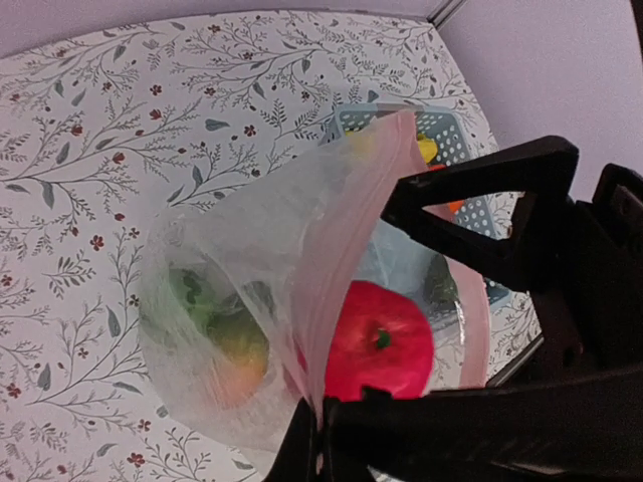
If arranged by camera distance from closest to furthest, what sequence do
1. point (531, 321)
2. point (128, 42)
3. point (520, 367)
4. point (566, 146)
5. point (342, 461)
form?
point (342, 461) < point (566, 146) < point (128, 42) < point (520, 367) < point (531, 321)

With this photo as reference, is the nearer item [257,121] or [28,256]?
[28,256]

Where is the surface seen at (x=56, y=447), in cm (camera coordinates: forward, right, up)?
(25.5, -29.4, -23.7)

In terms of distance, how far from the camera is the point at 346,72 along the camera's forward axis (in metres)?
0.511

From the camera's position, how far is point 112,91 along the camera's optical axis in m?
0.368

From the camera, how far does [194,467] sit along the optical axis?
0.310 m

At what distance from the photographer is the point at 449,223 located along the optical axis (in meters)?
0.130

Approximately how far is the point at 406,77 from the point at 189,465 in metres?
0.675

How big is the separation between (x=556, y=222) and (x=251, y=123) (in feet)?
1.289

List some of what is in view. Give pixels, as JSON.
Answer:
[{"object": "zipper", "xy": [352, 260]}]

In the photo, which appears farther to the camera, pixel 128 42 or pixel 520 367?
pixel 520 367

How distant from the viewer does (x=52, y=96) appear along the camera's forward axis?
1.097 ft

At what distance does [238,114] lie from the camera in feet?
1.397

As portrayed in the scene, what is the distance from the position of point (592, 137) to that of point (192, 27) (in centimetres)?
71.9

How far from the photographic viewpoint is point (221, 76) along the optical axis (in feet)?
1.409

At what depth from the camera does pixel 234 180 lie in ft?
1.329

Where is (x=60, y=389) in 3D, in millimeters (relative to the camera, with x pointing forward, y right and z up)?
(276, -282, -167)

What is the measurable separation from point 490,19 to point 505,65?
111mm
